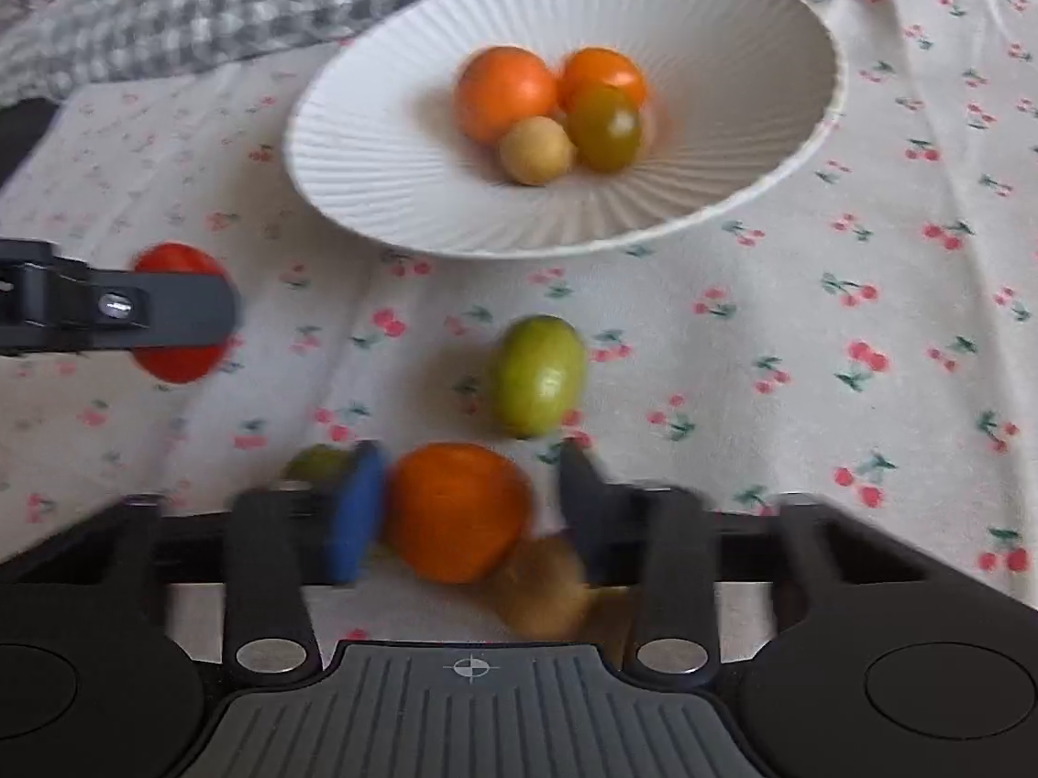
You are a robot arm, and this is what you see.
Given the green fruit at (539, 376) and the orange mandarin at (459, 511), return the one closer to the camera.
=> orange mandarin
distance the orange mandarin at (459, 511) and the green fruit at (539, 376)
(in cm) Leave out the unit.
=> 5.8
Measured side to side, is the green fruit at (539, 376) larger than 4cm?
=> no
